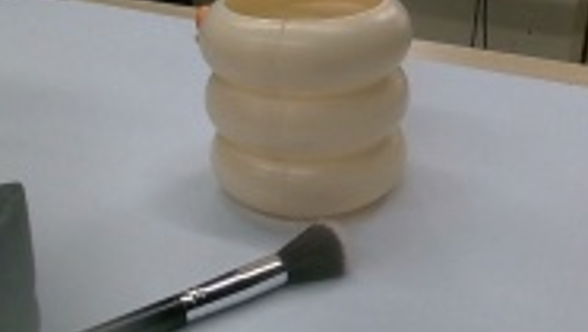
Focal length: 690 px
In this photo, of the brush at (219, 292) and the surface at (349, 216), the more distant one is the surface at (349, 216).
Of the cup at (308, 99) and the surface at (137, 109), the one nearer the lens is the cup at (308, 99).
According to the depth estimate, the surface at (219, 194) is 36.5 centimetres from the camera.
